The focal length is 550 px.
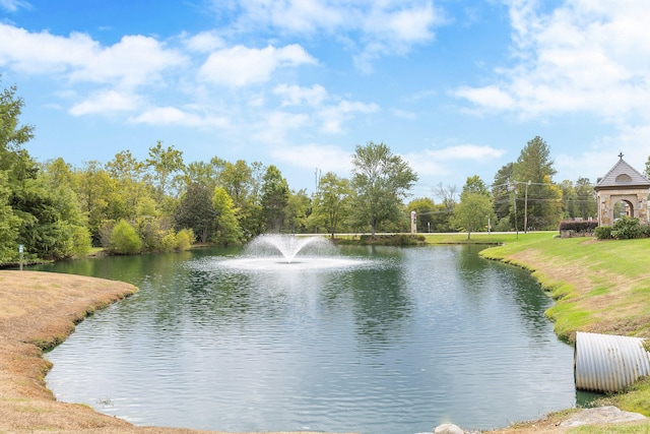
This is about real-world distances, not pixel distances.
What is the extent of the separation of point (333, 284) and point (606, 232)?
26645 millimetres

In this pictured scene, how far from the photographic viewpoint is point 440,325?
24.1m

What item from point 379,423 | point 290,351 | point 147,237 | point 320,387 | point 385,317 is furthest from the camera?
point 147,237

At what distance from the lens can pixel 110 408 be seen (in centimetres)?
1409

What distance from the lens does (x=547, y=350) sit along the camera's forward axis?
1939 centimetres

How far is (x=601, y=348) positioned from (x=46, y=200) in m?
53.1

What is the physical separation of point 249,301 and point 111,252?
50.9 meters

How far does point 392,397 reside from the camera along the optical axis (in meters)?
14.7

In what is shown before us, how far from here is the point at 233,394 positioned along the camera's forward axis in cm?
1511

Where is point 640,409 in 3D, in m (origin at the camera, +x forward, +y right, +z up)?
(12.23, 7.07, -4.30)

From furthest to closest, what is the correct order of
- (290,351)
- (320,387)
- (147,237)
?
1. (147,237)
2. (290,351)
3. (320,387)

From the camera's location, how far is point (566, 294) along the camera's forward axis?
3041 cm

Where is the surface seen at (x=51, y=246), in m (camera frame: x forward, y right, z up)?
(56.50, -28.33, -3.05)

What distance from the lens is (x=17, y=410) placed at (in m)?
11.3

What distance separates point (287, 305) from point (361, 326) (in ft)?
21.5

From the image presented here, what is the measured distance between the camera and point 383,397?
580 inches

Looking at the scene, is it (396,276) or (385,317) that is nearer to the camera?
(385,317)

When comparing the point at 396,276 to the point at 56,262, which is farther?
the point at 56,262

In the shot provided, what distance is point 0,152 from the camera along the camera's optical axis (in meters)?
49.0

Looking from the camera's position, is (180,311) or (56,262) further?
(56,262)

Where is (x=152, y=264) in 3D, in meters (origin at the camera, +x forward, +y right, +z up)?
(58.03, -18.30, -5.07)

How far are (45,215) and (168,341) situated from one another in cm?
4009

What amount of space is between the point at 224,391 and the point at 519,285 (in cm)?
2694
